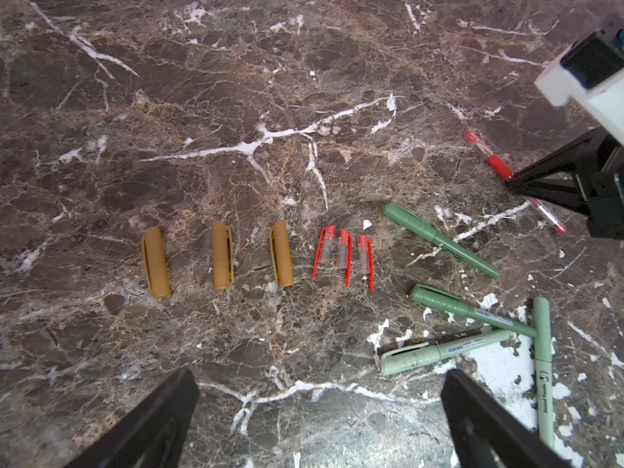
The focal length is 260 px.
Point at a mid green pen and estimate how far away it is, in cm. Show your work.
Position in the image: (395, 211)
Edges: (386, 207), (500, 274)
Apparent size = √((500 − 386)² + (274 − 207)²) = 132 px
Actual size ≈ 13.8 cm
Depth = focal length × actual size / apparent size = 260 × 13.8 / 132 = 27.2 cm
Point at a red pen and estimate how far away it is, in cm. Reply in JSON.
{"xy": [488, 155], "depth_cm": 31.2}
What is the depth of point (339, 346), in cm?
24.5
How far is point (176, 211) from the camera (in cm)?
24.9
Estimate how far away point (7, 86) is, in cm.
25.0
